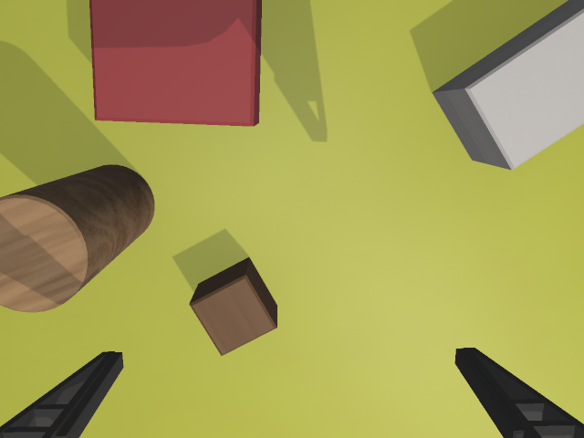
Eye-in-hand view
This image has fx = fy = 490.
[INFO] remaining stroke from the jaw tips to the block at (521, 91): 6.2 cm
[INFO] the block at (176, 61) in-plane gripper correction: left: 3.9 cm; up: 8.9 cm
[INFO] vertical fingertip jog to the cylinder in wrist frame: up: 3.5 cm
